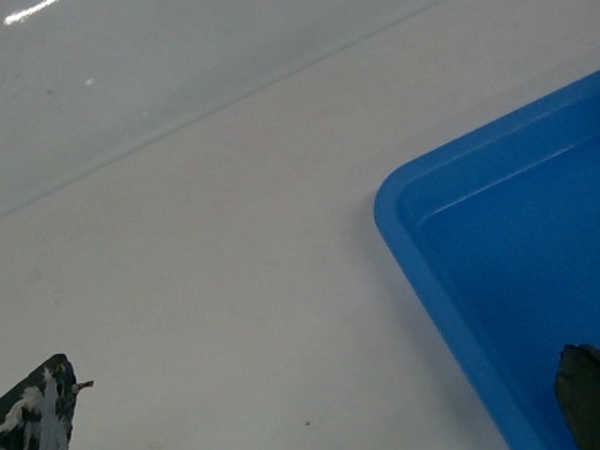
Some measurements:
| pixel x=51, y=203 depth (from camera) | 476 millimetres |
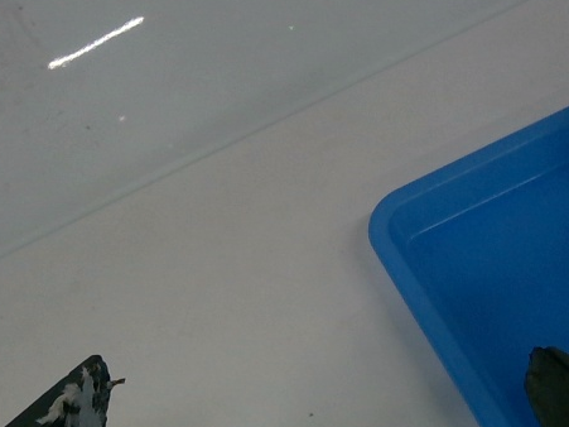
| the white table at x=240, y=293 depth (from camera) | 383 millimetres |
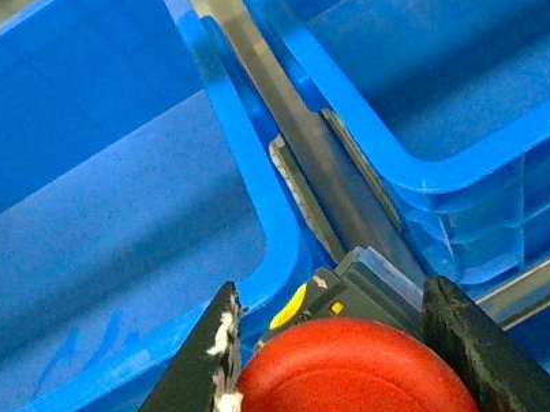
| pixel x=481, y=123 depth (from camera) | 410 millimetres |
